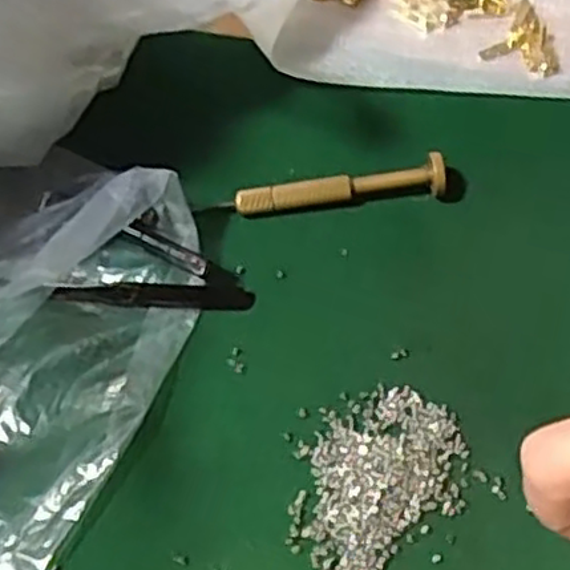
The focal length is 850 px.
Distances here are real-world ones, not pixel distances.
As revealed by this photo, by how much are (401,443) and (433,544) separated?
0.031 m

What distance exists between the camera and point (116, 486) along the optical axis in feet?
0.858

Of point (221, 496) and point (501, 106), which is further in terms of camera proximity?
point (501, 106)

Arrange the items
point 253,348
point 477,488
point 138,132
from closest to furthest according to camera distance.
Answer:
point 477,488, point 253,348, point 138,132

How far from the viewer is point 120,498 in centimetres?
26.0

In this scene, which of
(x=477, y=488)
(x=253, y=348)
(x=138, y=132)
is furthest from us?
(x=138, y=132)

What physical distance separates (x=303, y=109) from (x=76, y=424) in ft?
0.465

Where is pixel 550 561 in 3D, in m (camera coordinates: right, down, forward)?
(0.076, 0.079, 0.238)

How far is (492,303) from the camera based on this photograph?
28.3 cm

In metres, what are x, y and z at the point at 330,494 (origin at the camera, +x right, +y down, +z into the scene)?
(0.014, 0.062, 0.253)

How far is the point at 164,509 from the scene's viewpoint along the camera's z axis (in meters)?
0.256

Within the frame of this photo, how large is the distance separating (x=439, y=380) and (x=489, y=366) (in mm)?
18

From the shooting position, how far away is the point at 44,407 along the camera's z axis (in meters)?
0.273

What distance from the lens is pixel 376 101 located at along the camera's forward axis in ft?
1.063

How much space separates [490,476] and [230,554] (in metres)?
0.080

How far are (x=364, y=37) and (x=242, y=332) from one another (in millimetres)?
138

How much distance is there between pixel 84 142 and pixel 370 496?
0.540ft

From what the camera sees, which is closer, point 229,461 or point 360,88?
point 229,461

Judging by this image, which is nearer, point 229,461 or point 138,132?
point 229,461

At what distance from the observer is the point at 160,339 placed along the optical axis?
0.924 ft

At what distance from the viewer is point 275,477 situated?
10.17 inches

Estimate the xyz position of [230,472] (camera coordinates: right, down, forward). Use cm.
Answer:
(-1.6, 5.7, 26.0)

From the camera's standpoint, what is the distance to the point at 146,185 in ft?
0.915
